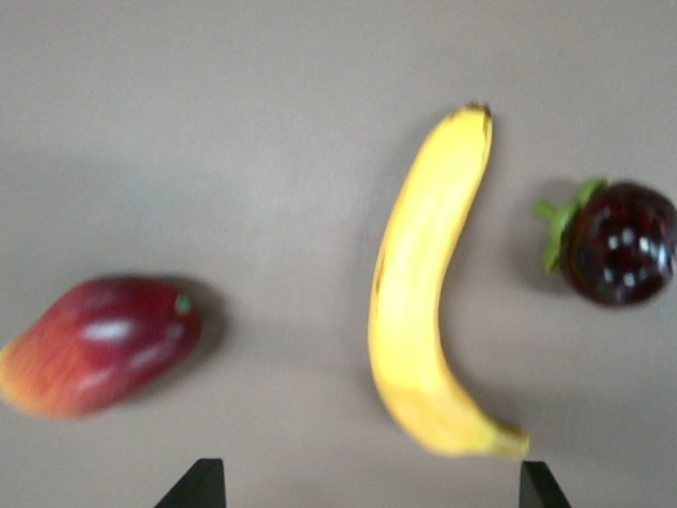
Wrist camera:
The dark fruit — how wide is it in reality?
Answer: 0.053 m
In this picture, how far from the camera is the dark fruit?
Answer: 0.228 m
